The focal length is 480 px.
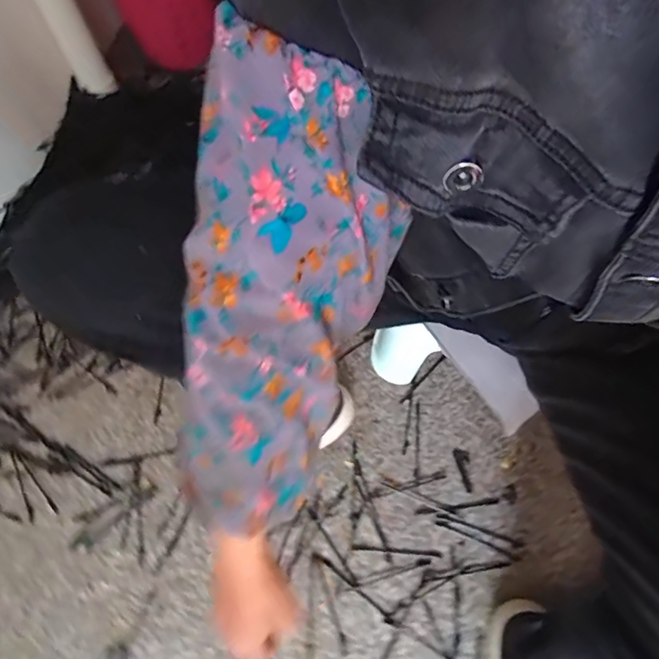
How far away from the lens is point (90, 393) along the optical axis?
0.72m

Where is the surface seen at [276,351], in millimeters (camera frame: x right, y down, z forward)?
(-31, 13, 274)

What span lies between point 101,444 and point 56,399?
11.0 centimetres

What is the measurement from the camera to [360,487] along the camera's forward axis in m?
0.66

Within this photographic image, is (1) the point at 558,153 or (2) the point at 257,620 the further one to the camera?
(2) the point at 257,620

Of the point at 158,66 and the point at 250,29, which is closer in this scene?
the point at 250,29

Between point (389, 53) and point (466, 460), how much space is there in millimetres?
606

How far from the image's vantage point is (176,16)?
88.9cm

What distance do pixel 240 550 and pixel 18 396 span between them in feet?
1.82

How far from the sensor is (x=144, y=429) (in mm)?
693

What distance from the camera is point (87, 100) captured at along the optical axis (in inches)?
37.31

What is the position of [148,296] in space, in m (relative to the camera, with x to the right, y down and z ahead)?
(-0.120, -0.022, 0.316)

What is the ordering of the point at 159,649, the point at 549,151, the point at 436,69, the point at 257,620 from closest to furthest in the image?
1. the point at 436,69
2. the point at 549,151
3. the point at 257,620
4. the point at 159,649

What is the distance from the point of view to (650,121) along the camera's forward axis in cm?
16.3

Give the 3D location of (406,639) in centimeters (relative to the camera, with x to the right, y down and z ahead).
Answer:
(9.5, 38.1, 58.6)

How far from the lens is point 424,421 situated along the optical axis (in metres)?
0.70

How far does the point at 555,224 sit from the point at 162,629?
65.8cm

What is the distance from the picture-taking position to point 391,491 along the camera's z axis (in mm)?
656

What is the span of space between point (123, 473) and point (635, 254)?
26.63 inches

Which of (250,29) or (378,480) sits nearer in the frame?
(250,29)

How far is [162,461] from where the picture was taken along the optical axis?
67.6cm

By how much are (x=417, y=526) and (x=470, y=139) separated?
0.57m

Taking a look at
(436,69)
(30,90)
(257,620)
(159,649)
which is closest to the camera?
(436,69)
